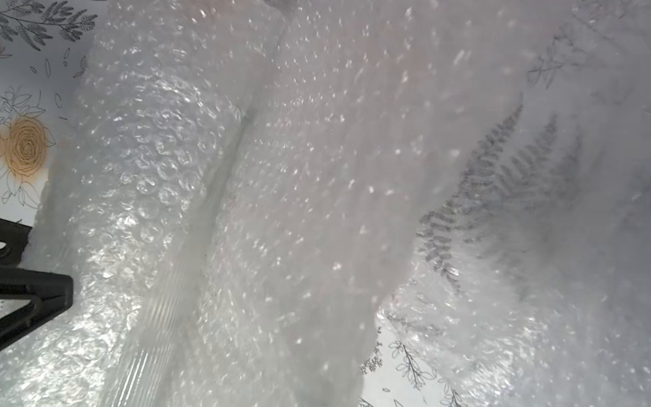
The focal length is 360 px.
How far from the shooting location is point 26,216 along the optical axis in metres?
0.27

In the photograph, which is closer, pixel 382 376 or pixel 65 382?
pixel 65 382

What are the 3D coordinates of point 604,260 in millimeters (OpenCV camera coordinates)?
(135, 26, 177)

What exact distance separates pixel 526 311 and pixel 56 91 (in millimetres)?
333

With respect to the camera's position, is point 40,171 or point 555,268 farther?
point 40,171

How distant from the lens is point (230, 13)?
0.633ft

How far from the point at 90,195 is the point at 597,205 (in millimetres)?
242

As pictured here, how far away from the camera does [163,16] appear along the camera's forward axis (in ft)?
0.57

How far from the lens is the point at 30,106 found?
269 mm

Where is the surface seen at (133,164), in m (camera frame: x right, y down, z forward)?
(-0.091, -0.017, 0.171)

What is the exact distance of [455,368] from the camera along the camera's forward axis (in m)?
0.19

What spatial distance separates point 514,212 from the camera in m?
0.19

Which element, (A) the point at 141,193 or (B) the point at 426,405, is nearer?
(A) the point at 141,193

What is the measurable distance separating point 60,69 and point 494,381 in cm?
34.0

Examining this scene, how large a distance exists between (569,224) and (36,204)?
0.35 m

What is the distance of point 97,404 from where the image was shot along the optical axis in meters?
0.17

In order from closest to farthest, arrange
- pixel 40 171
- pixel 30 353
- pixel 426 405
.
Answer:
pixel 30 353 < pixel 426 405 < pixel 40 171

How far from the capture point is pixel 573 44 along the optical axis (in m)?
0.18

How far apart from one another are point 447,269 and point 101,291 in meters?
0.17

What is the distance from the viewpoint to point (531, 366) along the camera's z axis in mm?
181

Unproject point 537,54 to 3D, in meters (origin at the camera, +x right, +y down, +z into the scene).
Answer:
(0.104, -0.068, 0.185)

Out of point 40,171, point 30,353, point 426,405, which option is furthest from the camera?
point 40,171

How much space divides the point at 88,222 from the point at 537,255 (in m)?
0.22
